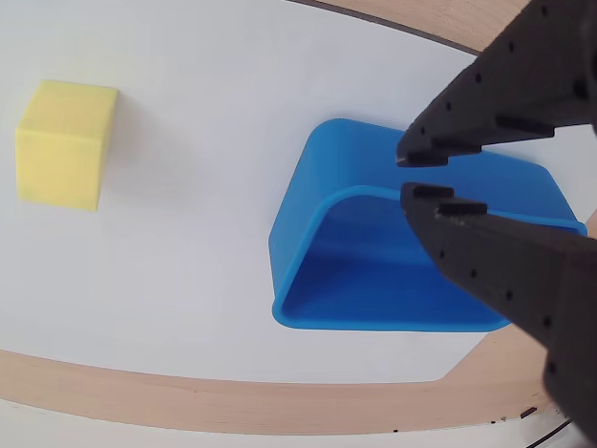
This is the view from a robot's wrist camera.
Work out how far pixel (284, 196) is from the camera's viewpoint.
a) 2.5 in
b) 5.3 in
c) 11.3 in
c
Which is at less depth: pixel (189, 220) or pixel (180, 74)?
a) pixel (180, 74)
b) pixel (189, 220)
a
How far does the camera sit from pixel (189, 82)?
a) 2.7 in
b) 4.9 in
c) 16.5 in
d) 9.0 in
d
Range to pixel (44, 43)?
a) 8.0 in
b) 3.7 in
a
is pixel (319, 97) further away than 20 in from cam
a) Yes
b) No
b
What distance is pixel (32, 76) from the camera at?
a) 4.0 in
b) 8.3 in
b
